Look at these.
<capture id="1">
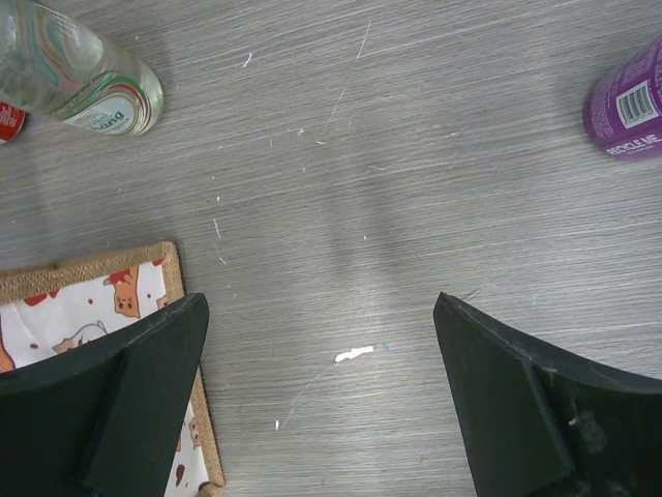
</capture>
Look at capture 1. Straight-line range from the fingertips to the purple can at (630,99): 20.5 cm.
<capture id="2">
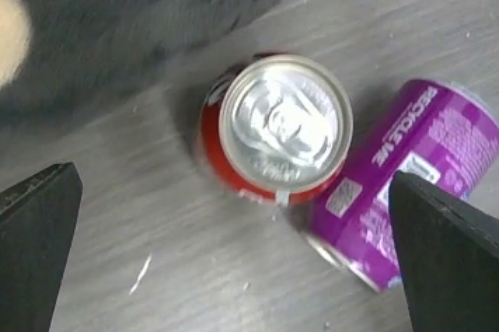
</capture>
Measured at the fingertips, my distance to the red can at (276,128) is 7.0 cm.
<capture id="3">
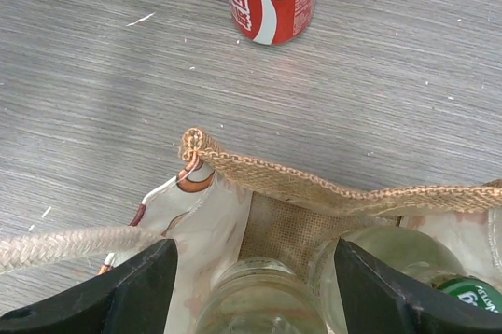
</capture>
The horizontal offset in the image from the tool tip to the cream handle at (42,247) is 5.4 cm to the left.
